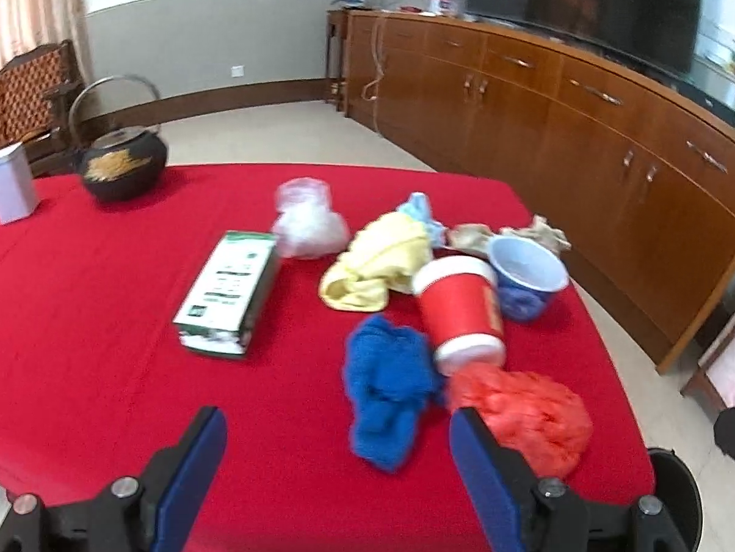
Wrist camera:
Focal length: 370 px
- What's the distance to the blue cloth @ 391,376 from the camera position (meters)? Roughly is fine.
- Approx. 0.24 meters.
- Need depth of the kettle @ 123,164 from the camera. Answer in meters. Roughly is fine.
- Approx. 0.43 meters.
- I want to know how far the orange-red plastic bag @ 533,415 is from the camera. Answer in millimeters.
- Approx. 207 millimeters.
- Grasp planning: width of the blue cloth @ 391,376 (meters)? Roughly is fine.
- Approx. 0.06 meters.
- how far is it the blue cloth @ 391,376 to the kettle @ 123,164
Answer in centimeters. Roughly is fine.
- Approx. 45 centimeters.
